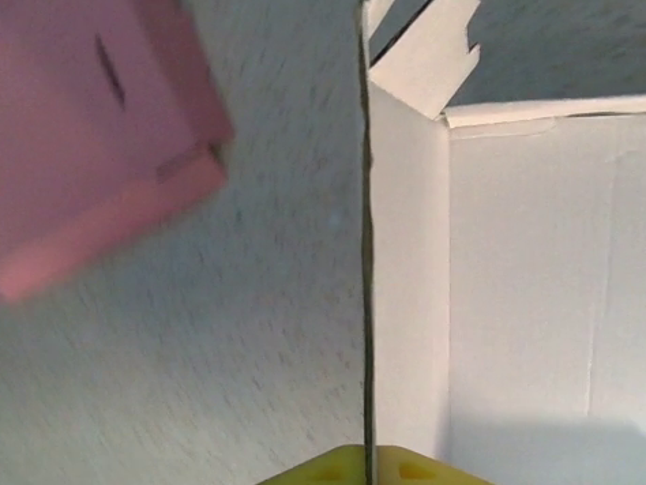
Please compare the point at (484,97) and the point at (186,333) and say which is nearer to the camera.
the point at (484,97)

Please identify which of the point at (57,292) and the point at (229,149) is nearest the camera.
the point at (229,149)

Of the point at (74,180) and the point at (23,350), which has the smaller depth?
the point at (74,180)

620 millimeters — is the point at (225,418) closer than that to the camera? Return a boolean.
true

